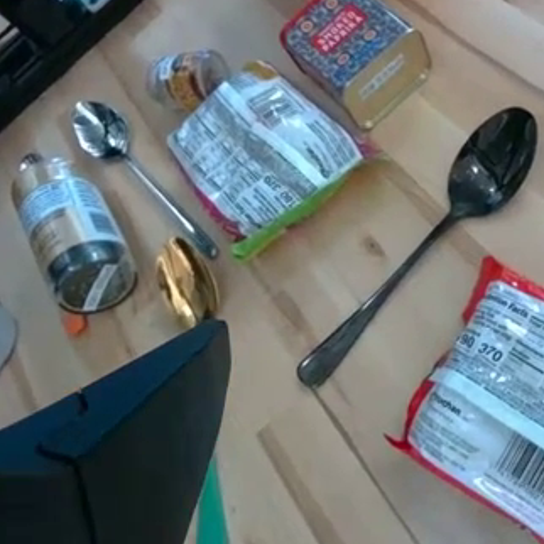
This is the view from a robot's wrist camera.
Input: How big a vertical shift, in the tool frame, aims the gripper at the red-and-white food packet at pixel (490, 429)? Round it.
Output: down by 0.11 m
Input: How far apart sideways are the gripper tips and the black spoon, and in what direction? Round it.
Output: right by 0.07 m
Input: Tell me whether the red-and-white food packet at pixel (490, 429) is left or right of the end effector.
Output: right
